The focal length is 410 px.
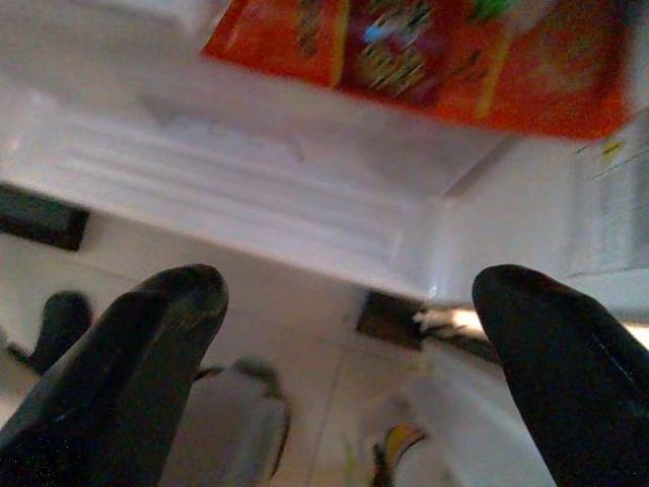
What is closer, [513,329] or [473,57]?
[513,329]

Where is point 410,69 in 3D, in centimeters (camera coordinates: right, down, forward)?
(4.3, -8.5, 20.7)

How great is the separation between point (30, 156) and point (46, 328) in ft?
0.79

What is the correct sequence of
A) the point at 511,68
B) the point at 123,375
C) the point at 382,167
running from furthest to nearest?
the point at 382,167
the point at 511,68
the point at 123,375

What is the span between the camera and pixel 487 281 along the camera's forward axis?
9.8 cm

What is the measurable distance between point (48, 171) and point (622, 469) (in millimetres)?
603

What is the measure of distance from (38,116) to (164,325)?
0.56 metres

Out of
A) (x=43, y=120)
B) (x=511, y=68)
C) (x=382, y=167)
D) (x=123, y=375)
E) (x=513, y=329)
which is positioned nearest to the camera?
(x=123, y=375)

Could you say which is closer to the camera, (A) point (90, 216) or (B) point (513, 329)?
(B) point (513, 329)

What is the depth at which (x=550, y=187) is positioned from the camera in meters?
0.23

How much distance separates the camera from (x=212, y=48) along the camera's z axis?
0.22 meters

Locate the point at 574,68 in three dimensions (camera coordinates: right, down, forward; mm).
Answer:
(116, -79, 190)

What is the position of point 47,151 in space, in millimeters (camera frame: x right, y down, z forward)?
(-348, -107, 506)

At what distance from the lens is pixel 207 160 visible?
478mm

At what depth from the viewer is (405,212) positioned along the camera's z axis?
0.45 m

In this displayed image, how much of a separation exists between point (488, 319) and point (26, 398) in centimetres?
9.2

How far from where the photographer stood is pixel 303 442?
55.7 cm

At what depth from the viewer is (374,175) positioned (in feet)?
1.38

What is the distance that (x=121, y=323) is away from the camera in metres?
0.07

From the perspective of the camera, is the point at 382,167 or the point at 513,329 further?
the point at 382,167

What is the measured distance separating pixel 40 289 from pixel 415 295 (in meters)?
0.53

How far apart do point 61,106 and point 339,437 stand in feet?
1.82

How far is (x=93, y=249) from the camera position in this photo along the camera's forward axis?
580mm
